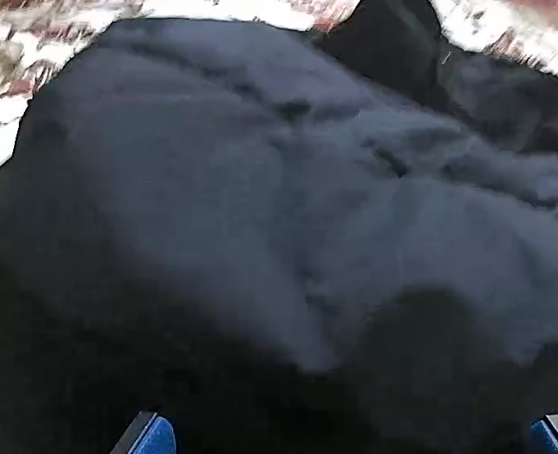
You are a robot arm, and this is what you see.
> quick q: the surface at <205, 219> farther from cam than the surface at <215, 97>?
No.
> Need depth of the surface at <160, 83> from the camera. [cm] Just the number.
18.2
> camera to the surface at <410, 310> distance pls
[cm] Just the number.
13.5
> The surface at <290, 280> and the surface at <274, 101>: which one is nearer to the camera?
surface at <290, 280>
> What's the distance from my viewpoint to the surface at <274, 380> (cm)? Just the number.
12.9
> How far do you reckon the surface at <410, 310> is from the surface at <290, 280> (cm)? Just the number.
3.5
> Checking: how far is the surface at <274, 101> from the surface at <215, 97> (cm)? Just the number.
2.6
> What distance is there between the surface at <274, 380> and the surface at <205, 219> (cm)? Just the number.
5.0
